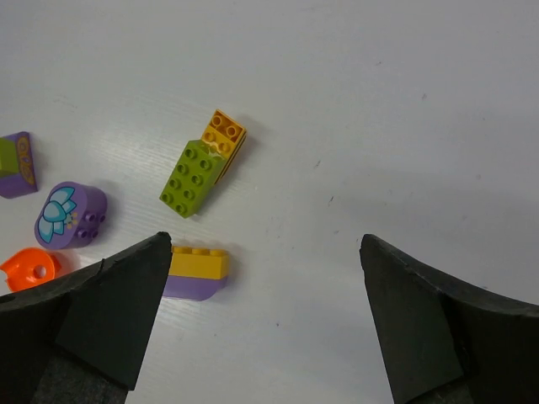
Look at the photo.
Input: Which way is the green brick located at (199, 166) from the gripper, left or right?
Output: Left for the green brick located at (199, 166).
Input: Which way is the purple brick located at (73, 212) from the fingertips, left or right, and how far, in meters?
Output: Best guess: 0.17 meters to the left.
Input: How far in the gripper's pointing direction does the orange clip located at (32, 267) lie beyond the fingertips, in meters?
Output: It's 0.07 meters.
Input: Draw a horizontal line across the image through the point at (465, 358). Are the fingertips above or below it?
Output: The fingertips appear above the point at (465, 358) in the image.
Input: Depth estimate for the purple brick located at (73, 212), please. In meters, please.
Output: Estimated at 0.29 meters.
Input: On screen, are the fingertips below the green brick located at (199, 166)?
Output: Yes.
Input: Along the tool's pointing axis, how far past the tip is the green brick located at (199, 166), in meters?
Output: Still 0.12 meters.
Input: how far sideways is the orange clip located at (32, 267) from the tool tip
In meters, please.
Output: Just about 0.23 meters to the left.
